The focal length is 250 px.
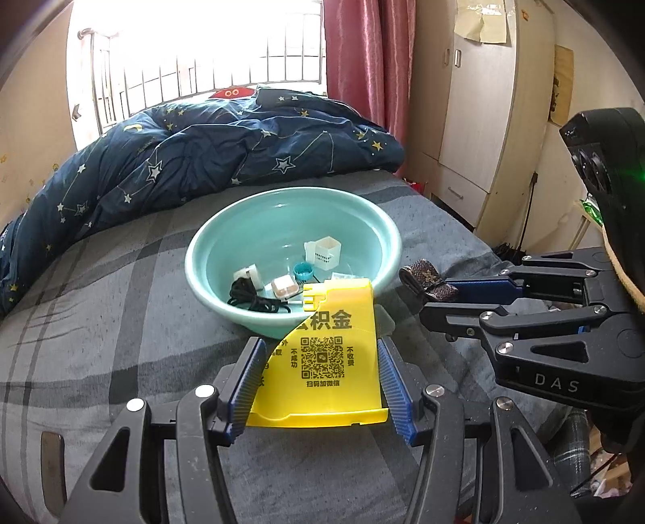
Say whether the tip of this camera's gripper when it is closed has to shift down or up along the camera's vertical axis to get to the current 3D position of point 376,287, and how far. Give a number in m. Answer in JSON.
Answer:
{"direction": "up", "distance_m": 0.027}

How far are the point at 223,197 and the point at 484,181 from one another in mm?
1041

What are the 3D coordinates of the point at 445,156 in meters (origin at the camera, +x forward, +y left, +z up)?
(1.018, -0.643, 0.620)

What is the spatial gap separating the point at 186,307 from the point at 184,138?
0.446 meters

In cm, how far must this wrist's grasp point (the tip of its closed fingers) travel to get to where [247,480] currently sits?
17.6

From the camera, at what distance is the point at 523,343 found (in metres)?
0.072

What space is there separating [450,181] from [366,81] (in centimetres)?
65.1

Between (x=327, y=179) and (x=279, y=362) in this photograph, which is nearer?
(x=279, y=362)

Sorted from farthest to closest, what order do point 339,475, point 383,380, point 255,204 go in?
point 255,204
point 339,475
point 383,380

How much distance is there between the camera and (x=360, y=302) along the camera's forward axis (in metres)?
0.124

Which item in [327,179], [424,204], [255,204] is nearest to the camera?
[255,204]

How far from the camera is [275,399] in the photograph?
0.343ft

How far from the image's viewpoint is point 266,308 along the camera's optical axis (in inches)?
12.52

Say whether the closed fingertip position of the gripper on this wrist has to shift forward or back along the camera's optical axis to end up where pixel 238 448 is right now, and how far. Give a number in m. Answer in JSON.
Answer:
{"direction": "forward", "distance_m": 0.067}

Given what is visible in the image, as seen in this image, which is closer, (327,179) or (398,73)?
(327,179)

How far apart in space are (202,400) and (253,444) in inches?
7.20

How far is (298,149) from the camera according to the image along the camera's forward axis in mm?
560

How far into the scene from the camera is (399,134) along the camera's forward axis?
103.6cm

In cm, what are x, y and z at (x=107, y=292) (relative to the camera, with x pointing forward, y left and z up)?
(35.2, 40.9, -2.6)

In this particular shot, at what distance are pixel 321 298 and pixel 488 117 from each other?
44.77 inches

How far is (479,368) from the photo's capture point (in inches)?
9.63

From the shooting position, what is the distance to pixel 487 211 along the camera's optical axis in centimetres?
92.5

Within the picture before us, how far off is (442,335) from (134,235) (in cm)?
66.7

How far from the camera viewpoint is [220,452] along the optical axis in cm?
19.3

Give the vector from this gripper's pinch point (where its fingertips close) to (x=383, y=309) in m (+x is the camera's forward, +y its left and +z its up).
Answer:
(0.180, -0.085, -0.005)

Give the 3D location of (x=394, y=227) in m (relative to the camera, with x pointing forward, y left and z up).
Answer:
(0.301, -0.097, 0.066)
